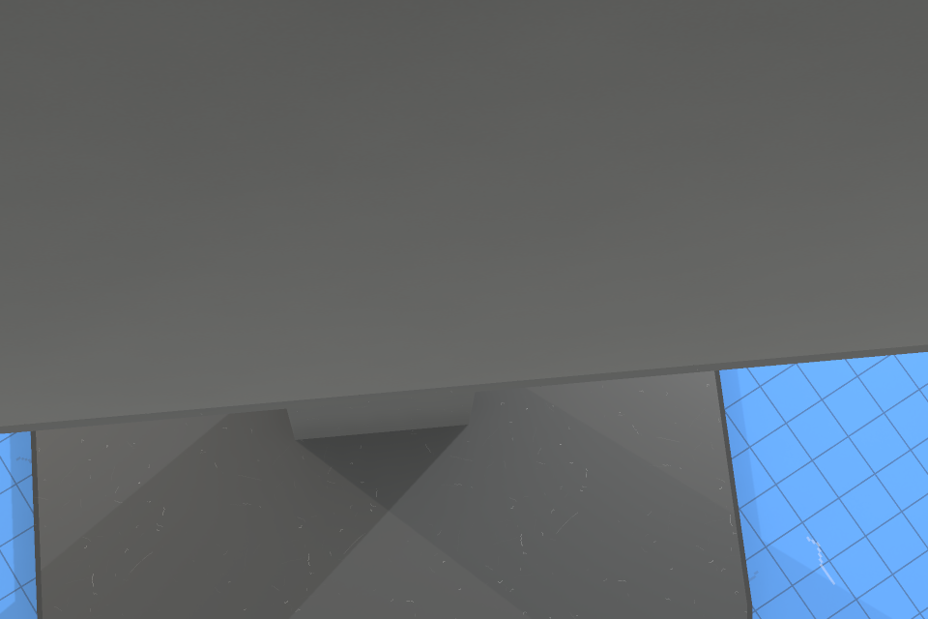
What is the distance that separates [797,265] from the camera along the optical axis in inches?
15.18

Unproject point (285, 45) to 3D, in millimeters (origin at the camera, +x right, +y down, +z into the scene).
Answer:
(-25, -37, 250)

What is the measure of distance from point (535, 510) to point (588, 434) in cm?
3.0

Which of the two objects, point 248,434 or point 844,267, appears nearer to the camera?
point 844,267

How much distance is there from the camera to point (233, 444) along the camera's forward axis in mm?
560

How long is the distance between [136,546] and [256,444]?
4.8 centimetres

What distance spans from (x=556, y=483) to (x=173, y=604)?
124 mm

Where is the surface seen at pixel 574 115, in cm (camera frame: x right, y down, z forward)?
(1.8, -3.1, 28.6)

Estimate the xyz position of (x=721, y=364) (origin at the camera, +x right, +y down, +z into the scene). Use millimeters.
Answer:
(69, 15, 474)

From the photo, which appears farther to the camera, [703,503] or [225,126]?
[703,503]

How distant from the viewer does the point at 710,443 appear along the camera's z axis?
22.27 inches

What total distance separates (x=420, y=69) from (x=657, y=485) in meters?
0.32

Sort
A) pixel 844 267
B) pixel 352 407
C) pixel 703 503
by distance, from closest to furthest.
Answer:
pixel 844 267, pixel 352 407, pixel 703 503

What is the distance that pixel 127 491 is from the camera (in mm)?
554

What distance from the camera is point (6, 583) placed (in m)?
0.56

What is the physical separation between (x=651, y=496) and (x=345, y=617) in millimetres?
103

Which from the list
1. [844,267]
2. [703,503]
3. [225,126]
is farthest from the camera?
[703,503]

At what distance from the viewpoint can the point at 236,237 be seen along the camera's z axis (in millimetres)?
329

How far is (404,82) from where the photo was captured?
0.27m

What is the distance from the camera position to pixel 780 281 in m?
0.40

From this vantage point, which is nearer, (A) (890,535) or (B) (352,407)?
(B) (352,407)

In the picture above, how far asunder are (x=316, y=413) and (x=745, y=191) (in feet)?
0.73

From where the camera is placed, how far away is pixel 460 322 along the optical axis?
40.4cm
